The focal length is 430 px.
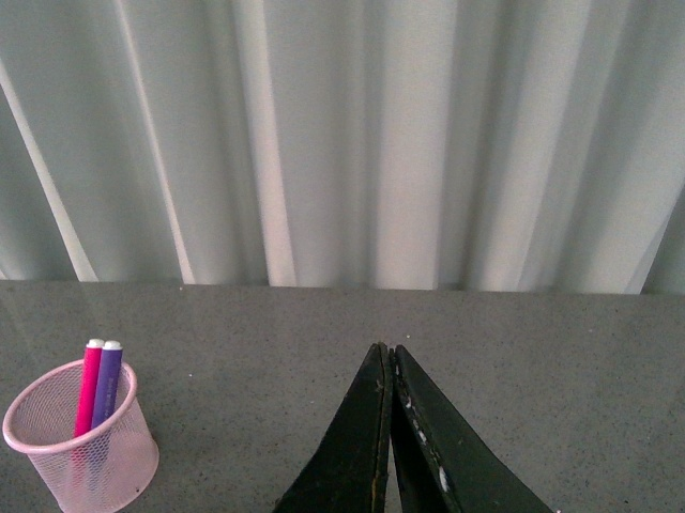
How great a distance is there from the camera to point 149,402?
449 mm

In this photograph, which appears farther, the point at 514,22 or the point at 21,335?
the point at 21,335

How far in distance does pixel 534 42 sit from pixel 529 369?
36.5cm

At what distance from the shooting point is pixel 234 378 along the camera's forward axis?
476mm

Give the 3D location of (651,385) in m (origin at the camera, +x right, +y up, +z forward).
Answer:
(0.335, -0.134, 0.458)

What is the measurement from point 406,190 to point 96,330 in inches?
17.49

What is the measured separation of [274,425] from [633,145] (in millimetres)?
535

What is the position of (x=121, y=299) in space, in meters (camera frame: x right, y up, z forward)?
(-0.319, -0.055, 0.610)

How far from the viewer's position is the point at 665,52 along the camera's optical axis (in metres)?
0.464

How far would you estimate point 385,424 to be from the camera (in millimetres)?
73

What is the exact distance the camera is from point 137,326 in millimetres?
560

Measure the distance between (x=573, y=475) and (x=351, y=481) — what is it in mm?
401

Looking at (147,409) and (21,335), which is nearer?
(147,409)

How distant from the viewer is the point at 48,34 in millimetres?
480

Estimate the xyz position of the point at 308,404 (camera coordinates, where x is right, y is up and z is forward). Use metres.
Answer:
(-0.035, -0.149, 0.442)

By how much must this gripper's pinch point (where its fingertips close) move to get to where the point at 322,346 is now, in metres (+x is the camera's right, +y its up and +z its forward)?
(-0.032, -0.082, 0.422)

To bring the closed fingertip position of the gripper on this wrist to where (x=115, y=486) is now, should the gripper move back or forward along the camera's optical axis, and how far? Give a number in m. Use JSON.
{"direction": "forward", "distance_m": 0.233}

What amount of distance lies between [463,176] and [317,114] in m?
0.213

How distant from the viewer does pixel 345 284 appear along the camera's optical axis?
2.225 ft

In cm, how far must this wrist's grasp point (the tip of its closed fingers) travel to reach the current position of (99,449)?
30.0

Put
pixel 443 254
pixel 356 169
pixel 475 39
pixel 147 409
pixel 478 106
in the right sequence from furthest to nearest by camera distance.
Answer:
pixel 443 254 → pixel 356 169 → pixel 478 106 → pixel 475 39 → pixel 147 409

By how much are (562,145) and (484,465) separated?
54.4cm

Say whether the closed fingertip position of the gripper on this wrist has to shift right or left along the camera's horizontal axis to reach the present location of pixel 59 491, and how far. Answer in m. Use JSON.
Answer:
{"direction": "left", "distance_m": 0.221}

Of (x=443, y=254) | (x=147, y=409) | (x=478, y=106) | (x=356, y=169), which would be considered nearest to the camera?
(x=147, y=409)

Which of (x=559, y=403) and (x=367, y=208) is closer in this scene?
(x=559, y=403)

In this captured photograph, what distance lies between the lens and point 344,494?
0.058 m

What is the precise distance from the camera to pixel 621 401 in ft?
1.441
